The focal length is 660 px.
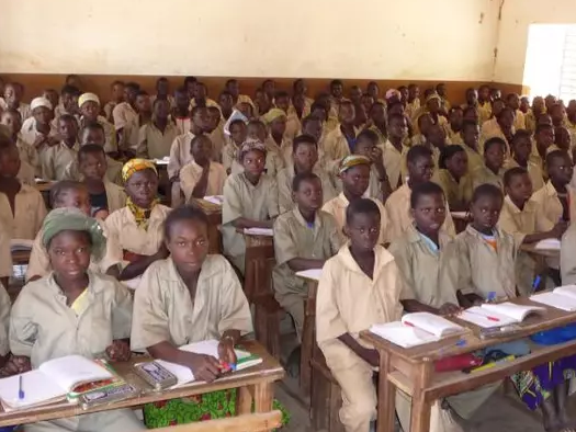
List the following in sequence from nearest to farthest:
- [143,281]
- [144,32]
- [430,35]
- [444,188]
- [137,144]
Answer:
[143,281] < [444,188] < [137,144] < [144,32] < [430,35]

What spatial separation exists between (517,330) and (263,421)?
1.12m

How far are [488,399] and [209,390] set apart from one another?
214cm

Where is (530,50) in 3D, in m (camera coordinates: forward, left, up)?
(11.36, -4.27, 2.91)

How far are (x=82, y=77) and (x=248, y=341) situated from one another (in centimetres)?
762

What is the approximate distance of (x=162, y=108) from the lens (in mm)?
7327

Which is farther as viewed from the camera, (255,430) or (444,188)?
(444,188)

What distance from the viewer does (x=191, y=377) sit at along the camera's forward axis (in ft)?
7.42

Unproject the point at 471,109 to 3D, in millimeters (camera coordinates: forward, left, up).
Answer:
(7901, -2231, 1303)

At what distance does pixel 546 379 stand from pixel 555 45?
30.6 ft

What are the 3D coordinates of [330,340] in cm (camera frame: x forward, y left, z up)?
(306, -20, -57)

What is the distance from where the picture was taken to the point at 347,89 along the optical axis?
1105cm

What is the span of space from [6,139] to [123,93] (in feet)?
15.9

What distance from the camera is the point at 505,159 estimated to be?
5.74 meters

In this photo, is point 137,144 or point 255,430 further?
point 137,144

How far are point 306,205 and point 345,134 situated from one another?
340 cm

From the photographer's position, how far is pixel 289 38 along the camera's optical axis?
10515 mm

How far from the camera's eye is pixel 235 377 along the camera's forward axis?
229cm

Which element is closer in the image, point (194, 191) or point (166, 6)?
point (194, 191)

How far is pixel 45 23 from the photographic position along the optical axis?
8.94 metres

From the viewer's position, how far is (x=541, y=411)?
3.45 m

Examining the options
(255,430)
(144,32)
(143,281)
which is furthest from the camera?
(144,32)

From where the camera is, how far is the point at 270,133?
7.07 m
